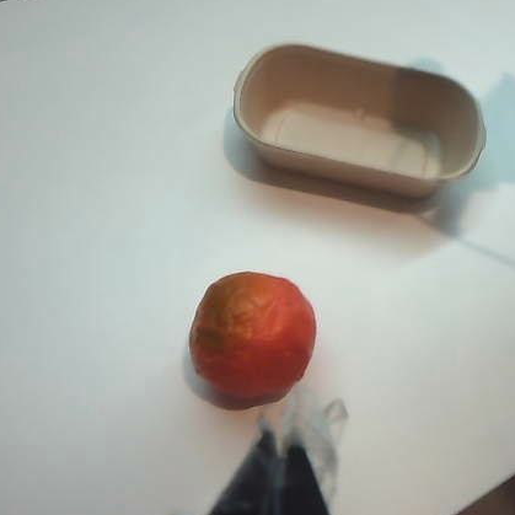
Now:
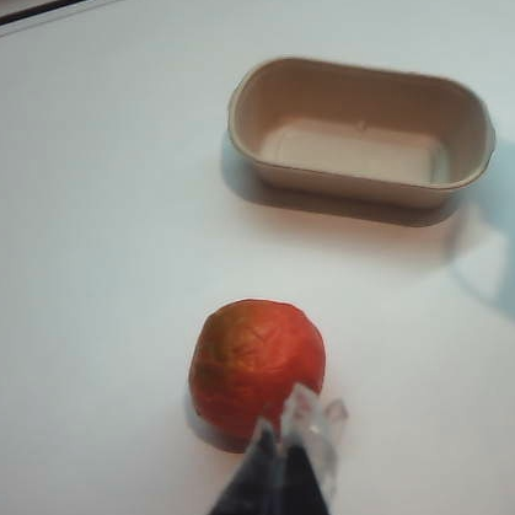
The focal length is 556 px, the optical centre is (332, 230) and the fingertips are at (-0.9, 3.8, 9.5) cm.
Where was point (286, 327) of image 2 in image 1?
[282, 299]
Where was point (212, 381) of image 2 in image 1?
[211, 344]
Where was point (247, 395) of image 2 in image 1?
[244, 358]
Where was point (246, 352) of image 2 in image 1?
[244, 319]
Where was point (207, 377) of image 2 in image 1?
[207, 340]
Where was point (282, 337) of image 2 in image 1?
[278, 308]
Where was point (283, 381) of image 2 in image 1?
[277, 348]
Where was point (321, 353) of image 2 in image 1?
[312, 325]
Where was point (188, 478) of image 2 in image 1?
[187, 432]
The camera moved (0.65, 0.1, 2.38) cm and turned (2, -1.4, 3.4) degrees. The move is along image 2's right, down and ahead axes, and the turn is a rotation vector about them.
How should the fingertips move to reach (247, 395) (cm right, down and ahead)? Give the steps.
Match in image 1: (244, 358)
Lens distortion: small
Corrected for the turn = (244, 358) rotated by (-2, 1.4, -3.4) degrees = (266, 383)
Parallax in x = 266 - 247 = 19 px
Pixels from centre = 266 - 332 = -66 px
Depth = (focal length * move right - pixels from centre * move ahead) / parallax = (556 * 0.65 - (-66) * 2.38) / 19 = (361.4 - (-157.08)) / 19 = 518.48 / 19 = 27.3 cm
Right of the camera = (x - centre x) * depth / focal length = (247 - 332) * 27.3 / 556 = -4.2 cm
Down from the camera = (y - centre y) * depth / focal length = (395 - 230) * 27.3 / 556 = 8.1 cm
Offset = (right, down, depth) - fingertips = (-4.2, 8.1, 27.3) - (-0.9, 3.8, 9.5) = (-3.3, 4.3, 17.8) cm
Would the fingertips close on that exact spot? no
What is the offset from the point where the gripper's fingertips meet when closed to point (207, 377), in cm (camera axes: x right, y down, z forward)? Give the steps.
Match in image 1: (207, 340)
Lens distortion: small
Corrected for the turn = (207, 340) rotated by (-2, 1.4, -3.4) degrees = (228, 367)
Parallax in x = 228 - 207 = 21 px
Pixels from centre = 228 - 332 = -104 px
Depth = (focal length * move right - pixels from centre * move ahead) / parallax = (556 * 0.65 - (-104) * 2.38) / 21 = (361.4 - (-247.52)) / 21 = 608.92 / 21 = 29.0 cm
Right of the camera = (x - centre x) * depth / focal length = (207 - 332) * 29.0 / 556 = -6.5 cm
Down from the camera = (y - centre y) * depth / focal length = (377 - 230) * 29.0 / 556 = 7.7 cm
Offset = (right, down, depth) - fingertips = (-6.5, 7.7, 29.0) - (-0.9, 3.8, 9.5) = (-5.6, 3.9, 19.5) cm
Would the fingertips close on that exact spot? no
